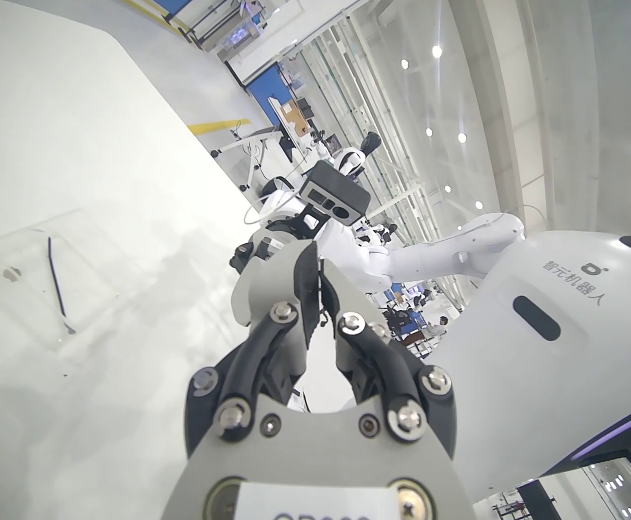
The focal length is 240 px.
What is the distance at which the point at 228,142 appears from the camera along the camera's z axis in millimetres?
2937

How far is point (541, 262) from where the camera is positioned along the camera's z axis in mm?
301

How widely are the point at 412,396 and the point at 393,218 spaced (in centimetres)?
648.8

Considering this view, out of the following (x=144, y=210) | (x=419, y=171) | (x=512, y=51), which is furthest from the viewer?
(x=419, y=171)

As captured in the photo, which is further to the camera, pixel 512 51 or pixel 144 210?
pixel 512 51

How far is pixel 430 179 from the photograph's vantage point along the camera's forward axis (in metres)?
5.882

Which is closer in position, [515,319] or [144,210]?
[515,319]

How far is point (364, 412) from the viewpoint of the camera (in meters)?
0.063

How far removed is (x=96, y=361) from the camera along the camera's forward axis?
207mm

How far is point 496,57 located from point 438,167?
2.843m

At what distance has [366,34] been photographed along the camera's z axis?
4500 mm

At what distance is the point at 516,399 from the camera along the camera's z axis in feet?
0.914

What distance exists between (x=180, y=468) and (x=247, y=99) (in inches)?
239.78

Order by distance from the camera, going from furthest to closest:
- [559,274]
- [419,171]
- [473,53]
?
[419,171] → [473,53] → [559,274]

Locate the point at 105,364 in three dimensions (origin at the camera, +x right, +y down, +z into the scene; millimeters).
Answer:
(-206, 100, 212)

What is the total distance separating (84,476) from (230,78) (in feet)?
20.158

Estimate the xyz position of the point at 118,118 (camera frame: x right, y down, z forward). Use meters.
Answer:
(-0.359, -0.250, 0.391)

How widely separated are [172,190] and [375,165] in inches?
241.18

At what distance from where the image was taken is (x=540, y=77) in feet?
8.871

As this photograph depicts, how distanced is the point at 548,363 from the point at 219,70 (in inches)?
226.65

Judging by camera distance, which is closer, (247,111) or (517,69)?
(517,69)

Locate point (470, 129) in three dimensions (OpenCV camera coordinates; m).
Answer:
(2.729, -2.400, 4.175)

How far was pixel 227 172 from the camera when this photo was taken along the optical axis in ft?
8.106
